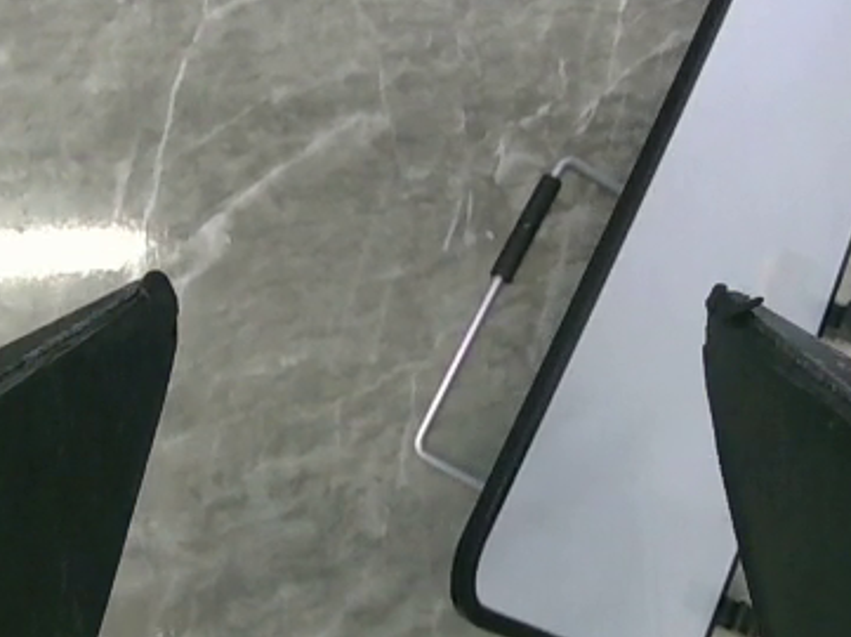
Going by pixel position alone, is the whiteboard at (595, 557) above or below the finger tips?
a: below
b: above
a
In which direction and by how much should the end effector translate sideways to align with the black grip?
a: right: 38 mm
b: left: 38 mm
a
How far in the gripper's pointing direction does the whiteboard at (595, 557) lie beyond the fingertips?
17 mm
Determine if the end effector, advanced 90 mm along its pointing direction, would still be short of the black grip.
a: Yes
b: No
a
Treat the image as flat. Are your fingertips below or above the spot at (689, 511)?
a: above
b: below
a
